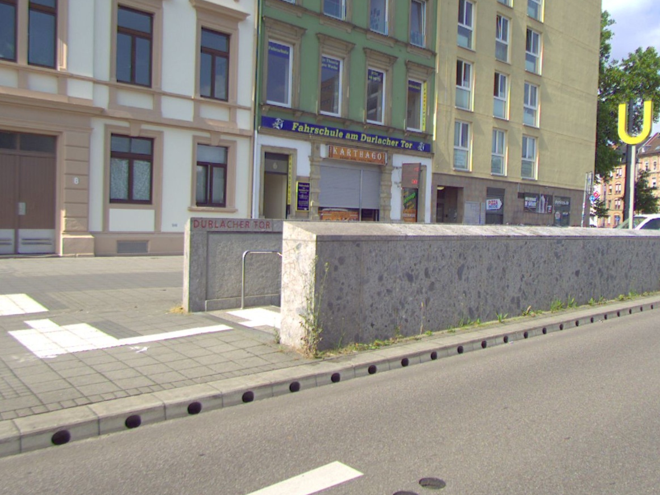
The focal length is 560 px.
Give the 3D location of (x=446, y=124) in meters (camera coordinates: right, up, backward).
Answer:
(5.14, 5.20, -24.70)

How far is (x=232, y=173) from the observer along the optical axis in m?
18.1

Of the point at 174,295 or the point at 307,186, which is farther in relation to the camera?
the point at 307,186

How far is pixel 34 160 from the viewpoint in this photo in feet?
47.5

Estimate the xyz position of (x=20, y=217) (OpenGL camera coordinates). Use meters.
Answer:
(-7.90, 0.74, -14.39)

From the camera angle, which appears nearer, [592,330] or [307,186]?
[592,330]

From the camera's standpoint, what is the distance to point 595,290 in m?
10.4

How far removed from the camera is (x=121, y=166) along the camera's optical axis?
16031mm

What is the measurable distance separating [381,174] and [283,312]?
56.5 ft

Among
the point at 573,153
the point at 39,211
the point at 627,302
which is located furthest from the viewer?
the point at 573,153

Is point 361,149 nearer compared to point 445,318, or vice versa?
point 445,318

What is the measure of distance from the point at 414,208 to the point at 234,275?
16760mm

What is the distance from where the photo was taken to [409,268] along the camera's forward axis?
7015 mm

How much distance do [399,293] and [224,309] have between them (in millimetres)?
2691

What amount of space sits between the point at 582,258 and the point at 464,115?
1669 centimetres

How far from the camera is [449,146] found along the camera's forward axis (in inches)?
981

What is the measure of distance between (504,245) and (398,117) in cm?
1542

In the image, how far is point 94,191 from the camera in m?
15.4

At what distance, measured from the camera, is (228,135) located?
17.9m

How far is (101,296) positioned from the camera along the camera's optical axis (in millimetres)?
9404

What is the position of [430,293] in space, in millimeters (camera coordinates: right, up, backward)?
(1292, -570, -7304)

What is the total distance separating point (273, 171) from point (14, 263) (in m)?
8.78

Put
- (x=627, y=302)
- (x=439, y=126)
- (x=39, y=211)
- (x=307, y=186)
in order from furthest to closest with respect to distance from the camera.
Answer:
1. (x=439, y=126)
2. (x=307, y=186)
3. (x=39, y=211)
4. (x=627, y=302)
